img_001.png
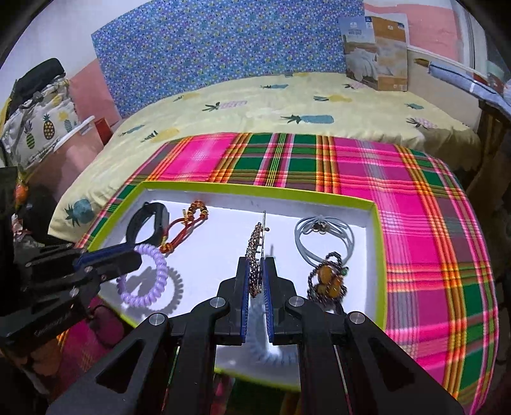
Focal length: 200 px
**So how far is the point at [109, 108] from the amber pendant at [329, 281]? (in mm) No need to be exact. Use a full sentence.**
A string stretched from the point at [109, 108] to the amber pendant at [329, 281] would measure 1648mm.

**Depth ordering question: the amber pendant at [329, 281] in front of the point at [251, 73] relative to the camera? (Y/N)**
Y.

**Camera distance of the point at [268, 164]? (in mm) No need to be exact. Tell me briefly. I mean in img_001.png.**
The camera is separated from the point at [268, 164] by 267mm.

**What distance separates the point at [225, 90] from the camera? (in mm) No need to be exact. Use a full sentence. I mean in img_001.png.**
Relative to the camera, the point at [225, 90] sits at a depth of 968mm.

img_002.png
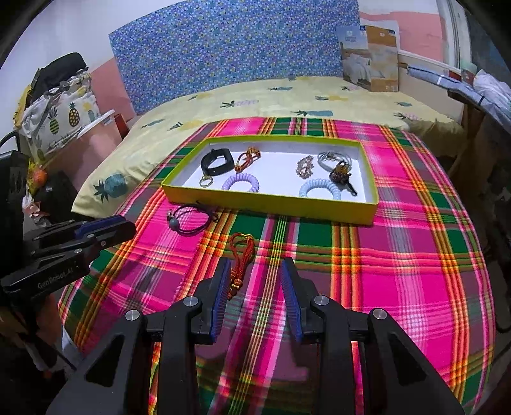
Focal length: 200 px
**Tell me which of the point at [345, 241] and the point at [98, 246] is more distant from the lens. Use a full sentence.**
Looking at the point at [345, 241] and the point at [98, 246], the one further back is the point at [345, 241].

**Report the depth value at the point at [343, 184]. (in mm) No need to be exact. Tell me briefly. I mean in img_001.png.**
The scene depth at the point at [343, 184] is 218mm.

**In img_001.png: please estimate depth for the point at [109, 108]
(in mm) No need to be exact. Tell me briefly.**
The camera is separated from the point at [109, 108] by 996mm.

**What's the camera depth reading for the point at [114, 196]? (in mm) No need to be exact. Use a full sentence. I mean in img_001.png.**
The point at [114, 196] has a depth from the camera of 281mm.

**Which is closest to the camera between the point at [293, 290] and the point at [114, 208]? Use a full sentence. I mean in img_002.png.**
When the point at [293, 290] and the point at [114, 208] are compared by distance to the camera, the closer is the point at [293, 290].

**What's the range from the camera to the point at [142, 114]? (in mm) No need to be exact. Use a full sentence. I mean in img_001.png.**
Looking through the camera, the point at [142, 114] is about 983mm away.

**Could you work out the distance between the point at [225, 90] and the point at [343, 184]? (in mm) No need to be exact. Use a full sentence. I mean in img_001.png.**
The distance separating the point at [225, 90] and the point at [343, 184] is roughly 1050mm.

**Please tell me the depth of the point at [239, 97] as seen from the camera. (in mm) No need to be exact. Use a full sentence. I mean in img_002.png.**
The distance between the lens and the point at [239, 97] is 981mm.

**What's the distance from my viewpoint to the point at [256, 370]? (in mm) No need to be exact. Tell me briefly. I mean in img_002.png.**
The camera is separated from the point at [256, 370] by 116mm.

